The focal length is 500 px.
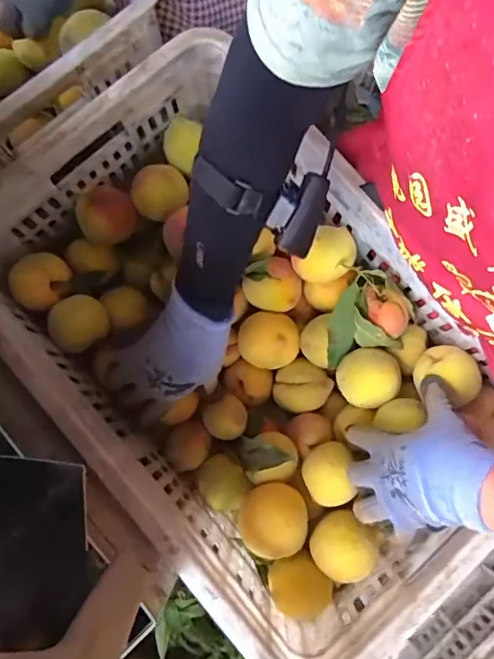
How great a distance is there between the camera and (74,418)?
448 mm

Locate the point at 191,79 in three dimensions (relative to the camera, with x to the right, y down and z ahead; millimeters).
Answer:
(-60, -268, 527)

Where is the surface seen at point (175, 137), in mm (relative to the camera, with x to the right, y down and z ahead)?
(-79, -215, 553)

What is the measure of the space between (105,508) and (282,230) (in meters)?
0.266

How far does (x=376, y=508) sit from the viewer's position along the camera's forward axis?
44.9 cm

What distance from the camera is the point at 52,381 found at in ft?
1.526

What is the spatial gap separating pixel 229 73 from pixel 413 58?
0.538 ft

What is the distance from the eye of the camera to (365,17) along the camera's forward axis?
0.823ft

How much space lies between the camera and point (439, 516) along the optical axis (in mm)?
418

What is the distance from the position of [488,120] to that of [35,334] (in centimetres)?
44.9

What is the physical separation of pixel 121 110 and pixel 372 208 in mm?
264

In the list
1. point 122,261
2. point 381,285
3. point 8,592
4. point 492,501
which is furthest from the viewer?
point 122,261

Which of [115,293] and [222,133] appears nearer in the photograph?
[222,133]

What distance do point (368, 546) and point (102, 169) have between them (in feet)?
1.557

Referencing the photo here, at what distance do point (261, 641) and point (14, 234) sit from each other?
448mm

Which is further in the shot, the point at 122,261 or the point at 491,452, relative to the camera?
the point at 122,261

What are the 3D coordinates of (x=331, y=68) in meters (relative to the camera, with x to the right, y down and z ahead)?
(0.052, -0.160, 0.298)

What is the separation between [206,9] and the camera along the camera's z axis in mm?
588

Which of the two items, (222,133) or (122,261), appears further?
(122,261)

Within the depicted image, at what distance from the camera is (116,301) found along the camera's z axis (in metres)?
0.580

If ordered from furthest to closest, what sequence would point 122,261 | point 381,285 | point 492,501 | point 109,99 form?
point 122,261
point 381,285
point 109,99
point 492,501

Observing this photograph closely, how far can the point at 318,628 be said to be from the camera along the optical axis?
48.0cm

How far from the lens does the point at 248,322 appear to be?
1.864 ft
